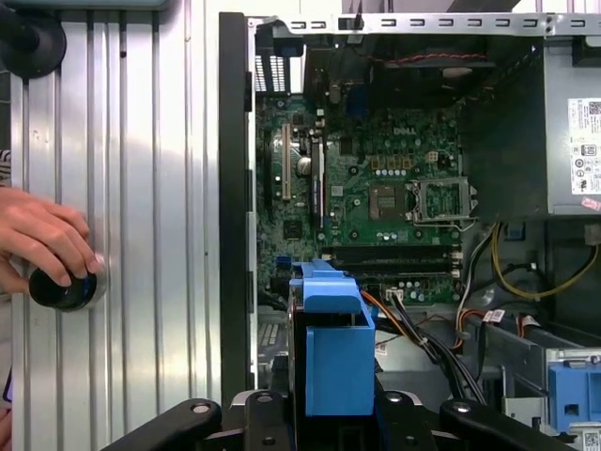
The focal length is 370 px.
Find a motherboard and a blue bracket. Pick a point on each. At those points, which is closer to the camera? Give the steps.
Motherboard: at (366, 193), depth ≈ 43.5 cm
Blue bracket: at (339, 390), depth ≈ 11.3 cm
Compare the depths: 11.3 < 43.5
Answer: blue bracket
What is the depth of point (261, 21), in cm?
28.5
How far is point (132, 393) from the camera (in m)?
0.445
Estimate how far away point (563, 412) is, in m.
0.278
